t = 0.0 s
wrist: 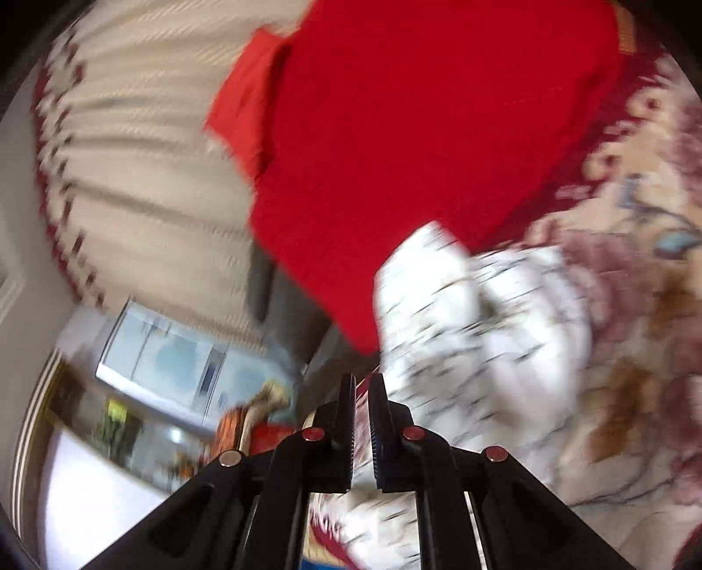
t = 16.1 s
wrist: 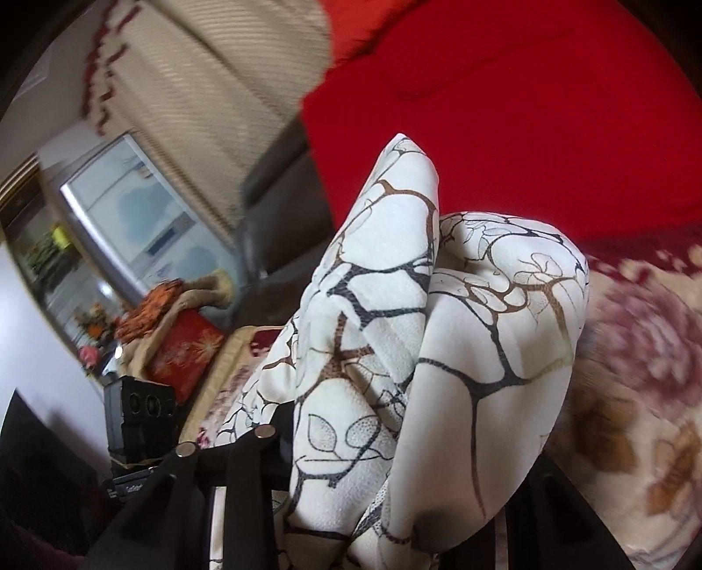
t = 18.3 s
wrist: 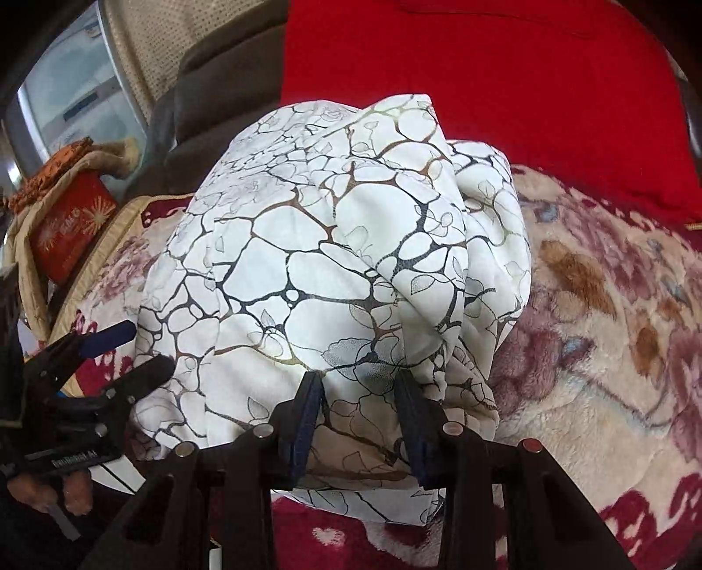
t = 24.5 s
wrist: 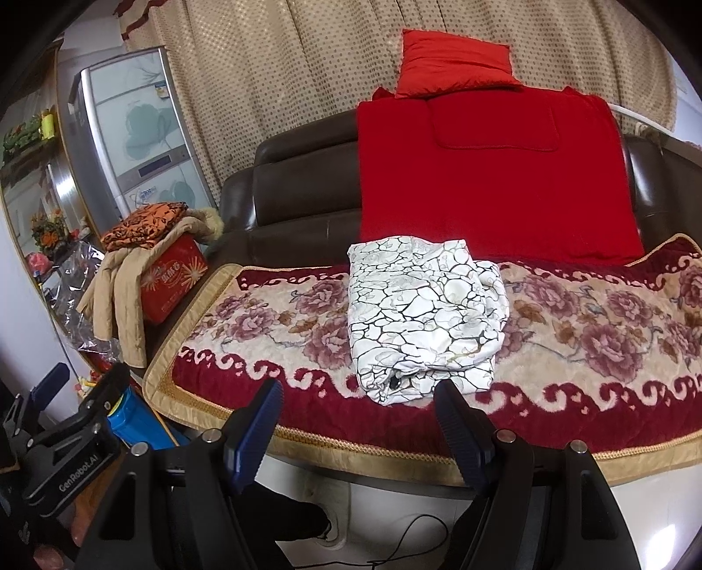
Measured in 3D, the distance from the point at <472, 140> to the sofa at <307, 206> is 57.3 centimeters.
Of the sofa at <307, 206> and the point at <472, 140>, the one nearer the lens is the point at <472, 140>.
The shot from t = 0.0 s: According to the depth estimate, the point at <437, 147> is 34.0 centimeters from the camera.
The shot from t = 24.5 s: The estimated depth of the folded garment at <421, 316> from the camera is 40.2 centimeters.
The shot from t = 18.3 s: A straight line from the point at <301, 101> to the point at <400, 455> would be 52.3 centimeters long.
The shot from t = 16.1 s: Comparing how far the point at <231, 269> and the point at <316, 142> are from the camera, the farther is the point at <231, 269>.
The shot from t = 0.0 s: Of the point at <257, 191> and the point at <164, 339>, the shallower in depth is the point at <257, 191>.
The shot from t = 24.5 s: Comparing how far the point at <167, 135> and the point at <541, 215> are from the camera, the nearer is the point at <541, 215>.
